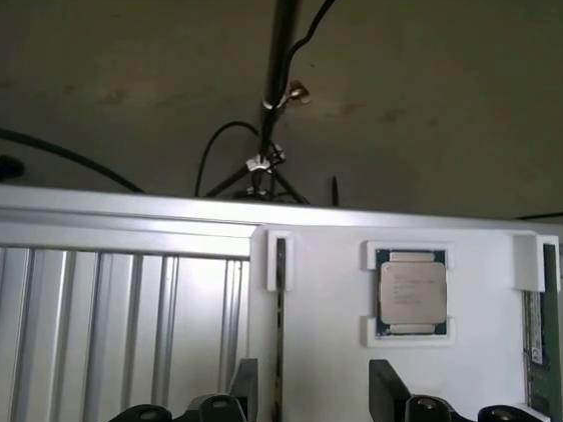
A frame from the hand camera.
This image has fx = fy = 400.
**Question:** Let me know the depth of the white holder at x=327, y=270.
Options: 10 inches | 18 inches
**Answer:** 10 inches

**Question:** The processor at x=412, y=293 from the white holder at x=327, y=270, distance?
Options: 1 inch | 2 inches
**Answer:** 2 inches

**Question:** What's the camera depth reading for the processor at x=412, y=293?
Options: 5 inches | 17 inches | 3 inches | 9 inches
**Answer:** 9 inches

